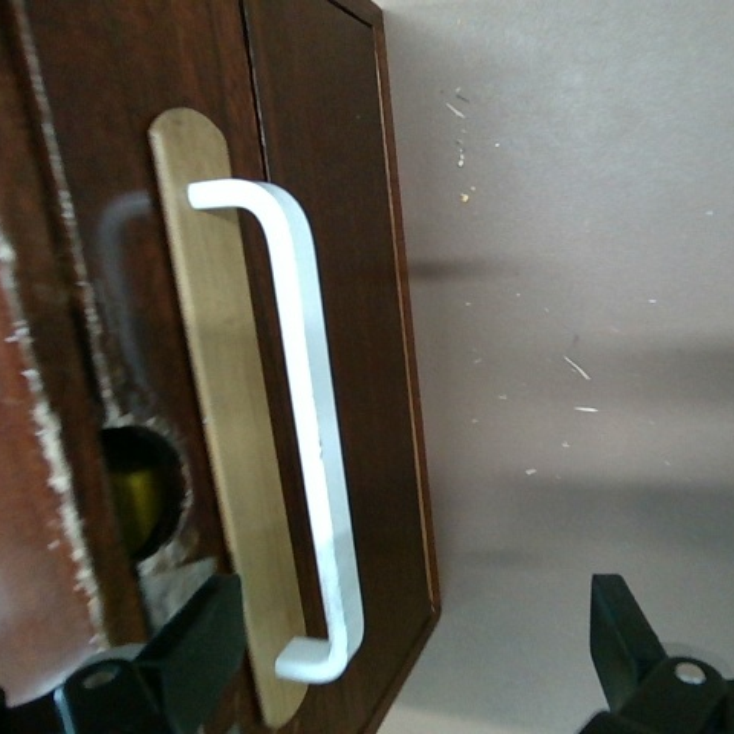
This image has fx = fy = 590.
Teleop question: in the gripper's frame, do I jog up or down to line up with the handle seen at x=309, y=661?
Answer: Down
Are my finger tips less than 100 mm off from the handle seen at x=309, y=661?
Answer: Yes
